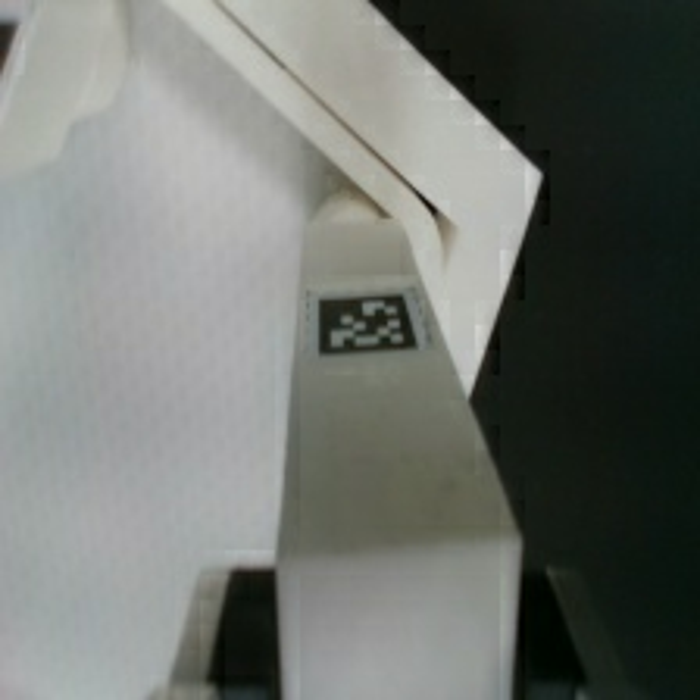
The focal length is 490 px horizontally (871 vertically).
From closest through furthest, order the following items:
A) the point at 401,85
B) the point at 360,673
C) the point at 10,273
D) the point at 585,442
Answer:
1. the point at 360,673
2. the point at 401,85
3. the point at 10,273
4. the point at 585,442

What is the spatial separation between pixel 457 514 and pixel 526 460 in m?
0.148

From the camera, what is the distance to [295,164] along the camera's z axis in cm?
17.7

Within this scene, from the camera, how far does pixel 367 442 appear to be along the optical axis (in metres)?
0.079

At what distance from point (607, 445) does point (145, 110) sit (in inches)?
7.63

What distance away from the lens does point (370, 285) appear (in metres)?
0.116

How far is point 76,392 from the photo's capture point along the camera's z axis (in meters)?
0.187

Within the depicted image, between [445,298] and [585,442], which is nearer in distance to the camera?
[445,298]

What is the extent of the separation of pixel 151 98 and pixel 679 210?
0.647 feet

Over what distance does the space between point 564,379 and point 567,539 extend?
0.042m

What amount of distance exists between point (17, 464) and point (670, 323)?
258 mm

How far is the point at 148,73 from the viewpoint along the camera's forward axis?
169mm

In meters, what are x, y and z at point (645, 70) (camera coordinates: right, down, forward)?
(0.106, -0.056, 0.181)

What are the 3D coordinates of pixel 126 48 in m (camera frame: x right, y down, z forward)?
(-0.076, -0.055, 0.165)

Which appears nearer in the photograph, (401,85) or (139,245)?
(401,85)

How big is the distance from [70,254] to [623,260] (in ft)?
0.680

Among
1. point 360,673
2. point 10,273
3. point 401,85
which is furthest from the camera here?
point 10,273

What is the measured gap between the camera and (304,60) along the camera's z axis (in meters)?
0.147

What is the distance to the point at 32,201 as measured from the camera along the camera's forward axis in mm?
174

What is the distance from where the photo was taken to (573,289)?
0.194 meters

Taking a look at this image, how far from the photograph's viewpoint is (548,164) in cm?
18.4

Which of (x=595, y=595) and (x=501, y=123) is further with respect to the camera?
(x=595, y=595)

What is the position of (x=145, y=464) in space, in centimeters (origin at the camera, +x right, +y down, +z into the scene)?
(-8.2, 2.6, 19.4)
